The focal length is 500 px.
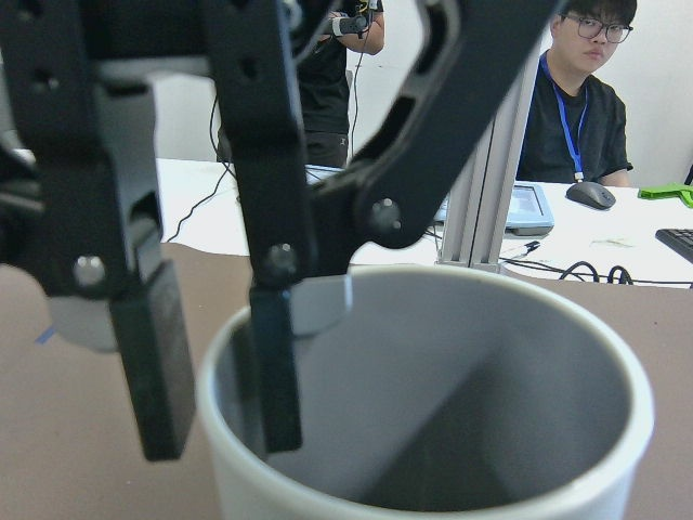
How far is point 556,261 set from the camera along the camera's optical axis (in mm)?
847

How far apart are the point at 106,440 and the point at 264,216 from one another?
33.5 centimetres

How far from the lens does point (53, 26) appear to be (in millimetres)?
76

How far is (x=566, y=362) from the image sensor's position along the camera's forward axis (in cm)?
12.1

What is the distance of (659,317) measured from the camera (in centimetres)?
52.5

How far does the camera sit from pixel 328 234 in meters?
0.100

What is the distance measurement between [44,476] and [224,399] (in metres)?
0.302

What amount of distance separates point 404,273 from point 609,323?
45.2cm

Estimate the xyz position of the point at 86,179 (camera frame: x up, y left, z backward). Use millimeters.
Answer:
(14, 45, -86)

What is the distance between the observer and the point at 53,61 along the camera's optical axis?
0.255ft

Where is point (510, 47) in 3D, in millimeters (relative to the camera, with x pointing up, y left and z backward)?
(36, -28, -86)

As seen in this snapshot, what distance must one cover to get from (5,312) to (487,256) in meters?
0.496

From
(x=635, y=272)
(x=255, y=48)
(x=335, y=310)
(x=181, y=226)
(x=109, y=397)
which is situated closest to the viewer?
(x=255, y=48)

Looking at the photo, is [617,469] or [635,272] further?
[635,272]

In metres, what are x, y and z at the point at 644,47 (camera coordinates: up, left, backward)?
(0.913, -1.283, -2.155)

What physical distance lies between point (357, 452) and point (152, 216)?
90 mm

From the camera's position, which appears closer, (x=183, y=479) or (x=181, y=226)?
(x=183, y=479)

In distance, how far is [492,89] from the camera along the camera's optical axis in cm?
8.8

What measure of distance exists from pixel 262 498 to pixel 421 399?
2.89 inches

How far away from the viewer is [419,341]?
146mm

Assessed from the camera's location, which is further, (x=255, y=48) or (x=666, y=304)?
(x=666, y=304)

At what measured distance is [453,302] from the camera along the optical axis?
14.1 centimetres

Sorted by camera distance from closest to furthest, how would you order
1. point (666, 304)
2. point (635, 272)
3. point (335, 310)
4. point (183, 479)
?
point (335, 310) < point (183, 479) < point (666, 304) < point (635, 272)
